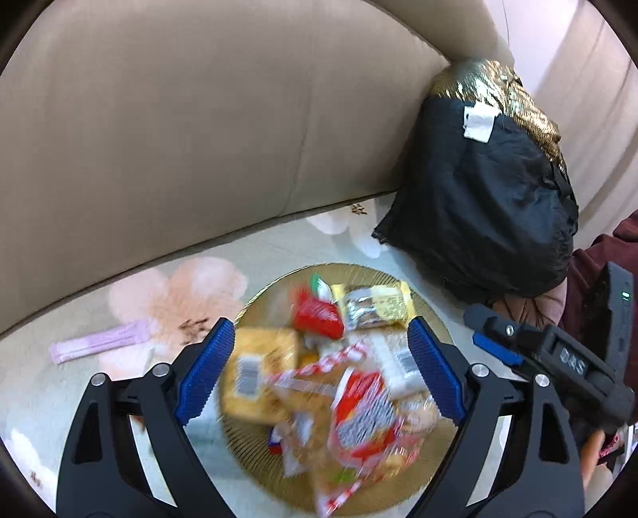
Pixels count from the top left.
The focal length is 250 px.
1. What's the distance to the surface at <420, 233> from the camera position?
About 34.3 centimeters.
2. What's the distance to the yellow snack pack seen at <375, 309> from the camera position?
About 24.1 centimeters.
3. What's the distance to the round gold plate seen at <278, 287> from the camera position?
About 22.2 centimeters.
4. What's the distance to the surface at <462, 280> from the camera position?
About 31.3 centimeters.
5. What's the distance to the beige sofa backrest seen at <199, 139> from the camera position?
About 17.8 centimeters.
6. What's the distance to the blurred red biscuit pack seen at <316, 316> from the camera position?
About 19.3 centimeters.
